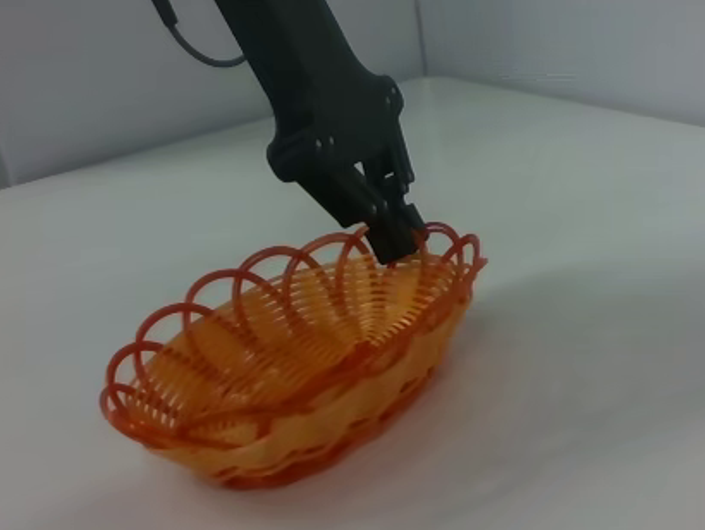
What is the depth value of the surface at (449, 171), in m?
0.701
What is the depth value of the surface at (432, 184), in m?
0.678
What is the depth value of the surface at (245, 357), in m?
0.438
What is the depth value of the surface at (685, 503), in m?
0.330
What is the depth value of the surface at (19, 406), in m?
0.471
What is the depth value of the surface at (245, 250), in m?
0.616
